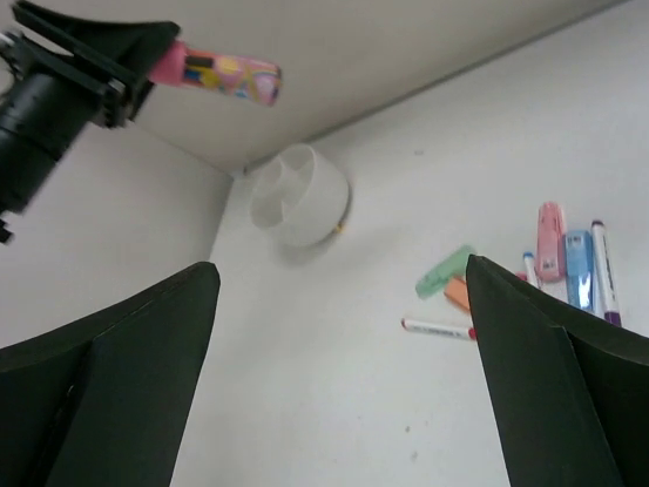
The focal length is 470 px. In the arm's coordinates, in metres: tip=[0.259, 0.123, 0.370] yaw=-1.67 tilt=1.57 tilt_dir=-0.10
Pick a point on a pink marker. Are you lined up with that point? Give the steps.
Pink marker: at (411, 325)
Going straight down, the gripper lands at: (647, 452)
Offset right in the image: about -0.193 m
Offset up in the image: about 0.162 m
Image right, in the arm's axes = (cos(yaw), sin(yaw)) = (cos(-1.67), sin(-1.67)) = (-0.099, -0.995)
Image up, in the arm's axes = (-sin(yaw), cos(yaw)) = (0.995, -0.099)
Move = offset right * image right + offset up * image up = -0.193 * (-0.099, -0.995) + 0.162 * (0.995, -0.099) = (0.180, 0.176) m
New position = tip + move = (0.259, 0.123) + (0.180, 0.176) = (0.439, 0.299) m
Length of the move = sqrt(0.180^2 + 0.176^2) = 0.252 m
Lined up (within 0.02 m)? 0.252 >= 0.02, so no
